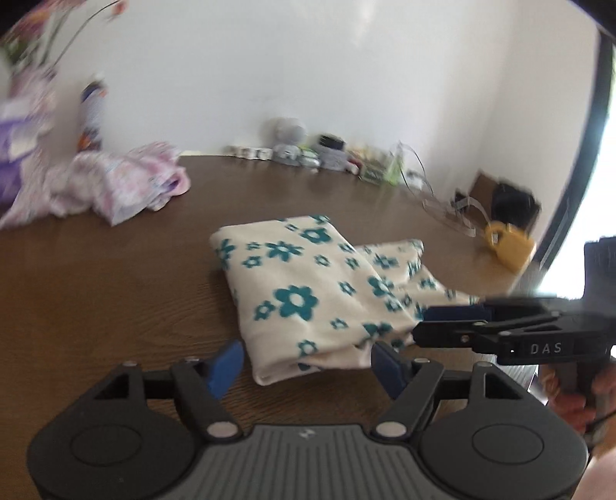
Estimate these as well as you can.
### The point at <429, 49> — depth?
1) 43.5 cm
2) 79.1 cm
2

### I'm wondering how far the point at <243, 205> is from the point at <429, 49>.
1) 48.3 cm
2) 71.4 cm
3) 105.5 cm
3

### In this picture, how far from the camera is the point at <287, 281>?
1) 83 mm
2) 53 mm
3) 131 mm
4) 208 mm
4

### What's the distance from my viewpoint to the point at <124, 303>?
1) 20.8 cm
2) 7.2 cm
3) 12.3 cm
1

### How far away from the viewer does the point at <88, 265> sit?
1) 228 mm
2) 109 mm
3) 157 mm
1

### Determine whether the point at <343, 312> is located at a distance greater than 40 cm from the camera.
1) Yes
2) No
2

